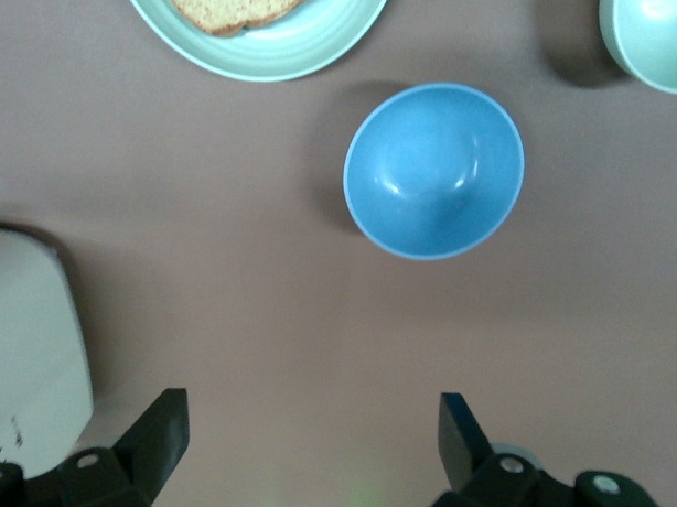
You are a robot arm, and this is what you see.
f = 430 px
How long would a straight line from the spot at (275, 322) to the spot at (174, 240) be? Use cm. 12.8 centimeters
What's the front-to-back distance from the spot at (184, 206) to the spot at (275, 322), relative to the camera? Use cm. 5.8 centimeters
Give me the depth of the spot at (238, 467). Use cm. 54.5 centimeters
